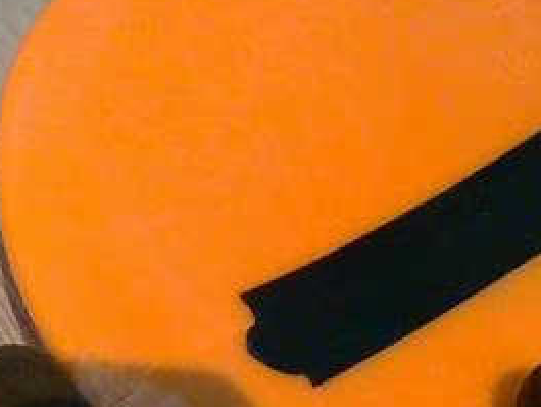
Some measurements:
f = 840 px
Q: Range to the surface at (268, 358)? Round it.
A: Maybe 4 inches.
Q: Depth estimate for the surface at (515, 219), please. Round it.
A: 5 inches or so.
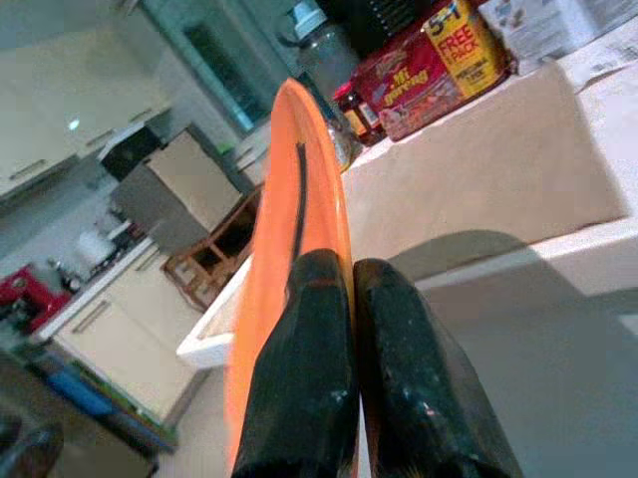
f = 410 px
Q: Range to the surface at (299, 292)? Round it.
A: Maybe 3 inches.
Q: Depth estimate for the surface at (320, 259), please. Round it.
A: 3 inches or so.
